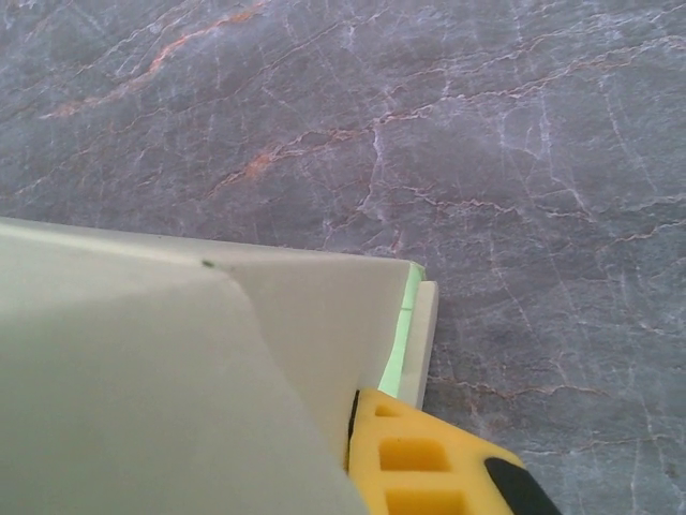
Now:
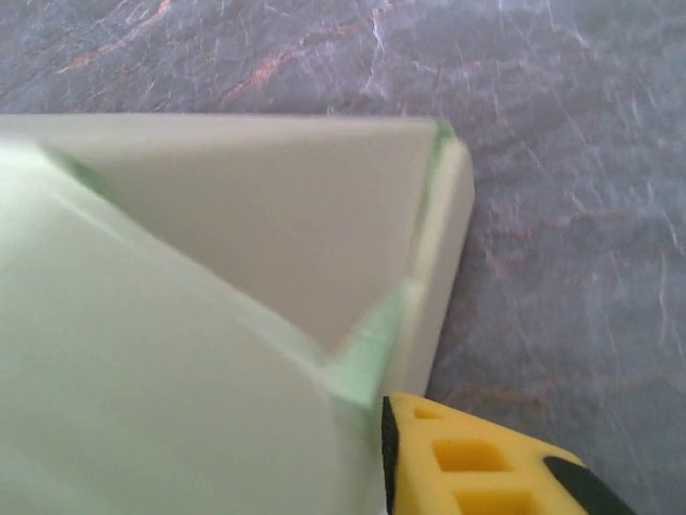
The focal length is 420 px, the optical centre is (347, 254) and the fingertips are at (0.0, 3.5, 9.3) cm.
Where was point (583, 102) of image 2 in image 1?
[575, 267]
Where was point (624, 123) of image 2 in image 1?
[612, 299]
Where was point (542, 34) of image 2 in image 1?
[541, 185]
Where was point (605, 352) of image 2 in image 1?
out of view
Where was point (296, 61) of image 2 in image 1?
[293, 160]
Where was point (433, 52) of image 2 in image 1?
[433, 180]
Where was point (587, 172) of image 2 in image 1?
[574, 343]
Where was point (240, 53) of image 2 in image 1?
[235, 137]
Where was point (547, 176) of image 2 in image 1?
[534, 340]
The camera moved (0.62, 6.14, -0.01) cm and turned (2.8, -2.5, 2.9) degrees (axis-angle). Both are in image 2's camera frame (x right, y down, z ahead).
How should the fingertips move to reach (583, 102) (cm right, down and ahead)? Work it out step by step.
In image 1: (575, 267)
Lens distortion: small
Corrected for the turn = (575, 267) rotated by (-2.8, 2.5, -2.9) degrees = (601, 276)
Parallax in y = 276 - 102 = 174 px
Pixels from centre = 276 - 254 = 22 px
Depth = (focal length · move down - pixels from centre · move ahead) / parallax = (420 · 6.14 - 22 · (-0.01)) / 174 = (2578.8 - (-0.22)) / 174 = 2579.02 / 174 = 14.8 cm
Right of the camera = (x - centre x) · depth / focal length = (583 - 347) · 14.8 / 420 = 8.3 cm
Down from the camera = (y - centre y) · depth / focal length = (102 - 254) · 14.8 / 420 = -5.4 cm
Offset = (right, down, depth) - fingertips = (8.3, -5.4, 14.8) - (0.0, 3.5, 9.3) = (8.3, -8.9, 5.5) cm
Between the fingers? no
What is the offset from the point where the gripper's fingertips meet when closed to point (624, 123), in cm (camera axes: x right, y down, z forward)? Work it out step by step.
In image 1: (612, 299)
Lens distortion: small
Corrected for the turn = (612, 299) rotated by (-2.8, 2.5, -2.9) degrees = (643, 307)
Parallax in y = 307 - 123 = 184 px
Pixels from centre = 307 - 254 = 53 px
Depth = (focal length · move down - pixels from centre · move ahead) / parallax = (420 · 6.14 - 53 · (-0.01)) / 184 = (2578.8 - (-0.53)) / 184 = 2579.33 / 184 = 14.0 cm
Right of the camera = (x - centre x) · depth / focal length = (624 - 347) · 14.0 / 420 = 9.2 cm
Down from the camera = (y - centre y) · depth / focal length = (123 - 254) · 14.0 / 420 = -4.4 cm
Offset = (right, down, depth) - fingertips = (9.2, -4.4, 14.0) - (0.0, 3.5, 9.3) = (9.2, -7.9, 4.7) cm
Between the fingers? no
